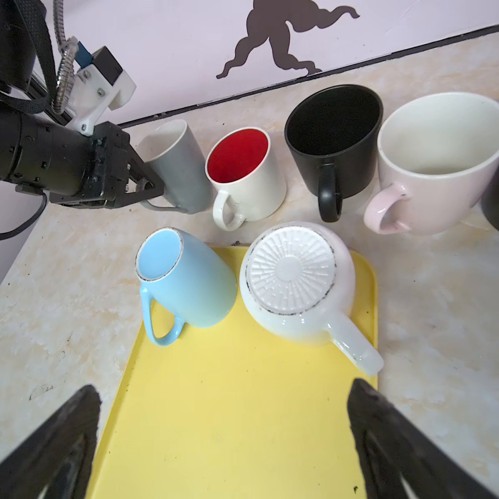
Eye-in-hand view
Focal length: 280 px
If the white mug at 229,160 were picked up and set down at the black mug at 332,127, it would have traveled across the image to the right.
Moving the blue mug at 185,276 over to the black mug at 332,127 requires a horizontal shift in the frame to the right.
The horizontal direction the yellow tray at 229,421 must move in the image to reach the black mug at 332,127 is right.
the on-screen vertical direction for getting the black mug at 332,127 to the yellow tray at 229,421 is down
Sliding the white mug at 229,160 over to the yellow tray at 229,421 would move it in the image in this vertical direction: down.
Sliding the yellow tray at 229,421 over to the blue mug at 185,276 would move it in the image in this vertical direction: up.
